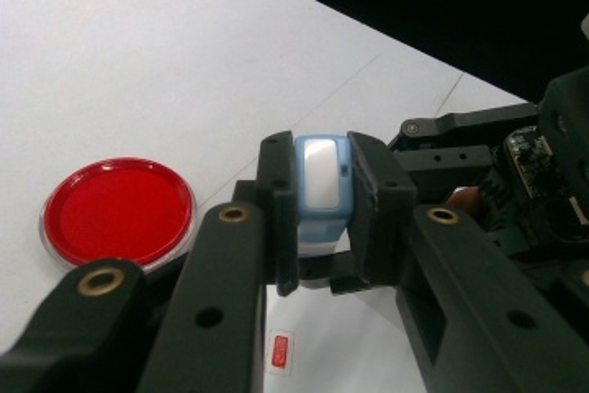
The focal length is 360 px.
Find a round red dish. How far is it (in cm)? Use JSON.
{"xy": [116, 215], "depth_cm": 19.5}
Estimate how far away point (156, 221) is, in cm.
19.7
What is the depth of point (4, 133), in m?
0.233
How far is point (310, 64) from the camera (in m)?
0.374
